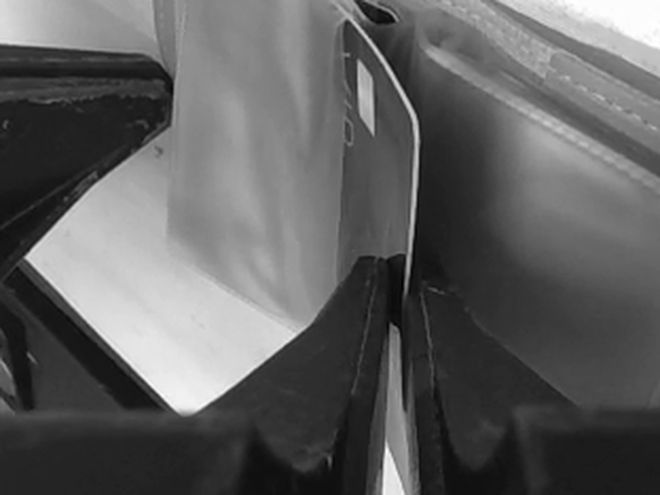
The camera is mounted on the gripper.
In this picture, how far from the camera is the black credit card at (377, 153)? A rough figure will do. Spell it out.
Fourteen centimetres.
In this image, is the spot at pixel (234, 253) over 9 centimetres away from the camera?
Yes.
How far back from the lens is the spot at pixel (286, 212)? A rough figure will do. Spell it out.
Eighteen centimetres.
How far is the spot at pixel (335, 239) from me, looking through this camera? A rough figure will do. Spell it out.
Seventeen centimetres.
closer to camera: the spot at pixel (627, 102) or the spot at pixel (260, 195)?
The spot at pixel (627, 102).
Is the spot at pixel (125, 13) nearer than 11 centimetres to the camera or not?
No.
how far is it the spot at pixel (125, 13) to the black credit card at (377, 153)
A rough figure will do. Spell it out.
Ten centimetres.
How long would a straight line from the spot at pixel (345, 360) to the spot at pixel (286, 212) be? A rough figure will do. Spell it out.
Nine centimetres.
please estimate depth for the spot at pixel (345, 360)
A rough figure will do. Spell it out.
Ten centimetres.
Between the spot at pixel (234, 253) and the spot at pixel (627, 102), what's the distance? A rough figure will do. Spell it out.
Twelve centimetres.
